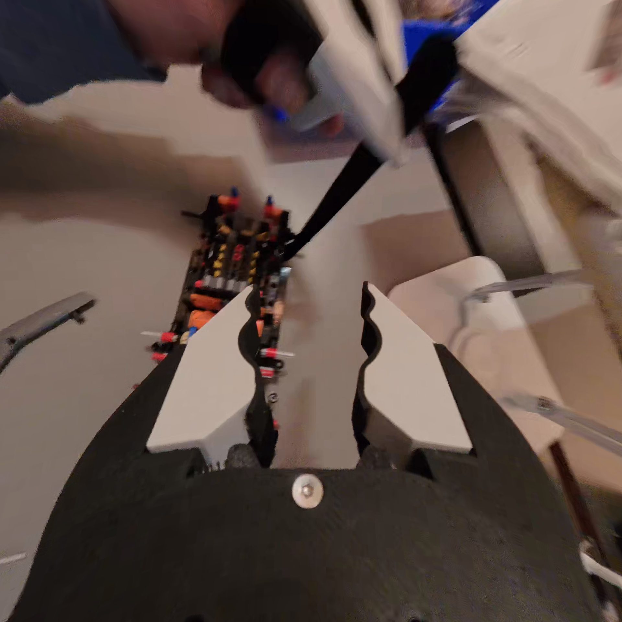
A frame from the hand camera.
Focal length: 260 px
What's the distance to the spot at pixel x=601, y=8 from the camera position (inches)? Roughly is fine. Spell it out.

Five inches

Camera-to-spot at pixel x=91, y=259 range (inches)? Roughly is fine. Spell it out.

Nine inches

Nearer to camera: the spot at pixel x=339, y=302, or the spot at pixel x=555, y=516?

The spot at pixel x=555, y=516

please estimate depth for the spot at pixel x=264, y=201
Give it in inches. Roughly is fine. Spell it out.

Eleven inches

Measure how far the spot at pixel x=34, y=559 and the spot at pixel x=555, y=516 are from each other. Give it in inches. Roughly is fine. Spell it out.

Four inches

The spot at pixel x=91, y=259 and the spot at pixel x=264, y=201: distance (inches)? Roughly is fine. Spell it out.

Six inches

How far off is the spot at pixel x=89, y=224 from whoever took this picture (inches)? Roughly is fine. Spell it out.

Nine inches

